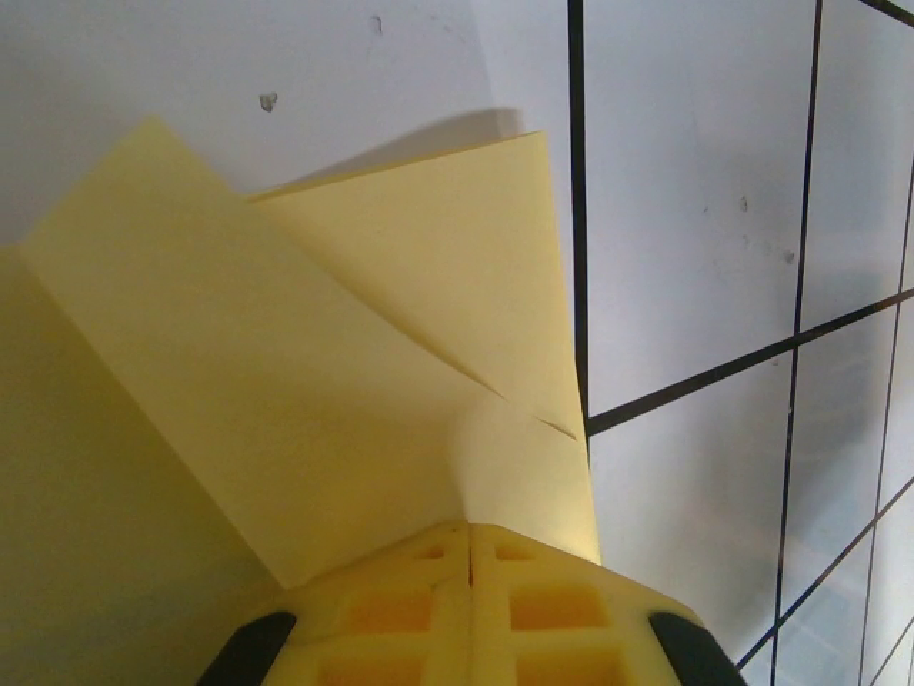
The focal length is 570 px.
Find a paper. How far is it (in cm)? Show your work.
Pixel: (334, 439)
Edge pixels: (135, 131), (446, 520)
Span in pixels = sqrt((446 - 135)^2 + (520 - 131)^2) = 498 px
True span: about 6.7 cm
Distance from the camera = focal length * true span / span in pixels = 570 * 6.7 / 498 = 7.7 cm
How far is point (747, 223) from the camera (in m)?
0.14
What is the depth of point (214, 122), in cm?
6.3
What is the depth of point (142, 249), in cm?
6.1
